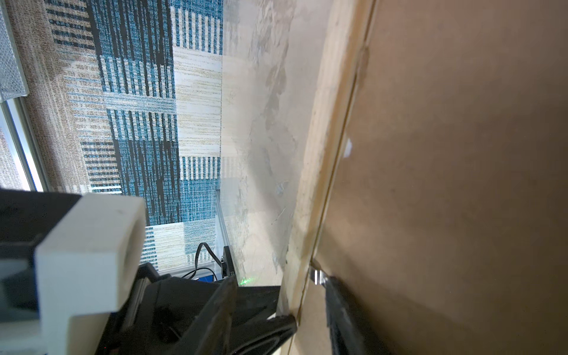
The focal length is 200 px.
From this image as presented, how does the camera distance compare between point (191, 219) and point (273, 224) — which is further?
point (191, 219)

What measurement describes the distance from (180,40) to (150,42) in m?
0.061

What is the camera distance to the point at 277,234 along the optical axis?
0.188 meters

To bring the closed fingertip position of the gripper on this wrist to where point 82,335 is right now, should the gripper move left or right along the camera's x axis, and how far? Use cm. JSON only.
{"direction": "left", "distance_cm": 7.3}

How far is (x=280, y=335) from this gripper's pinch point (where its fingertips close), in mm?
50

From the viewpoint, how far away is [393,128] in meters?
0.065

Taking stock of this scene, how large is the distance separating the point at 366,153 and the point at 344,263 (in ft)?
0.153

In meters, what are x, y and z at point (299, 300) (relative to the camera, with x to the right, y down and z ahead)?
(0.012, 0.072, 0.122)

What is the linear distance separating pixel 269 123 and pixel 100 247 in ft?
0.509

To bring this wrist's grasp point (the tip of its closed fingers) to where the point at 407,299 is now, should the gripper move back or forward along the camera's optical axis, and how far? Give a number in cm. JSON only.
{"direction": "back", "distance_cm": 3.1}

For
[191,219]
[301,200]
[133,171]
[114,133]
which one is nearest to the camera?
[301,200]

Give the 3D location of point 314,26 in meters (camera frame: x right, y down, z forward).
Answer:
(0.020, -0.082, 0.118)

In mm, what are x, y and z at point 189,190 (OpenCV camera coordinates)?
(-280, 45, 615)

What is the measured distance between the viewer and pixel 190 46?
469 mm

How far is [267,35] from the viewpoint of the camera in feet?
0.617

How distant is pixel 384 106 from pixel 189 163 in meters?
0.593

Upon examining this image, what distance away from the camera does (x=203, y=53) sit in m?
0.485

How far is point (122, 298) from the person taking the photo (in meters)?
0.071

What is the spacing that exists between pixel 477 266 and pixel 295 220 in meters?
0.073

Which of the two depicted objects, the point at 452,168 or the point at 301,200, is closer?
the point at 452,168

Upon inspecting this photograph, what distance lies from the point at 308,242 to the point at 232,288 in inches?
1.67

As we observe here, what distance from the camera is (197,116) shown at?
0.537 metres

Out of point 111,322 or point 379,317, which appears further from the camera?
point 111,322

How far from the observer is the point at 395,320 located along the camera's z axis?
0.068 metres

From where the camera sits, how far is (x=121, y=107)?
0.467 metres

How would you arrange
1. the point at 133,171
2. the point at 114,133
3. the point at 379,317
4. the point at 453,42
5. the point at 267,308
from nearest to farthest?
1. the point at 453,42
2. the point at 379,317
3. the point at 267,308
4. the point at 114,133
5. the point at 133,171

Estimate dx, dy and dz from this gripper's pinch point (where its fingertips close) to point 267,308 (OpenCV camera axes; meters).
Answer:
(-0.008, 0.034, 0.041)
